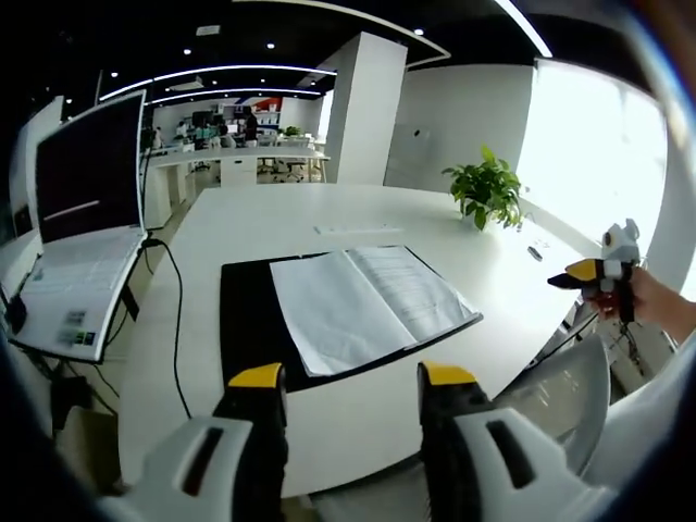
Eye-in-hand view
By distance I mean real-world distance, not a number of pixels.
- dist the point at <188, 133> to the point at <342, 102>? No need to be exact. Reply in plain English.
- The distance from the point at <188, 133> to the point at <342, 102> is 176 inches.
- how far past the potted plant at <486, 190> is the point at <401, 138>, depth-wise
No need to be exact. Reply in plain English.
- The range offset of the point at <401, 138> beyond the potted plant at <486, 190> is 100 inches.
